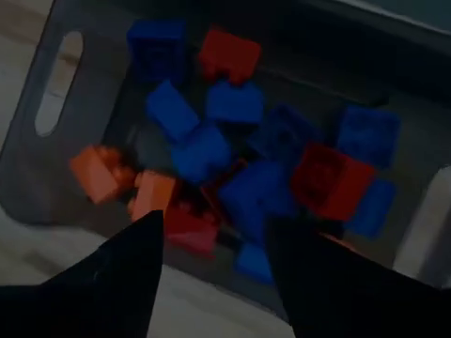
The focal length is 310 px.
Input: How far should I advance the hand so its fingertips are level with the small blue brick located at (235, 102) in m? No need to be exact.
Output: The axial distance from the jaws to the small blue brick located at (235, 102) is 0.08 m.
Input: How far should I advance the hand so its fingertips are level with the orange brick located at (105, 177) in m? No need to be exact.
Output: The axial distance from the jaws to the orange brick located at (105, 177) is 0.07 m.
Input: In this picture, the orange brick located at (105, 177) is left of the gripper or right?
Output: Horizontally, the orange brick located at (105, 177) is offset from the gripper to the left.
Input: Where does the small blue brick located at (235, 102) sit, left or right, with respect to the gripper?
Output: The lateral correction needed for the small blue brick located at (235, 102) is to the right.
Input: In the camera's picture, would you move the gripper up or down to point at the small blue brick located at (235, 102)?
Output: To point straight at the small blue brick located at (235, 102), the robot's hand shifts in its camera picture up.
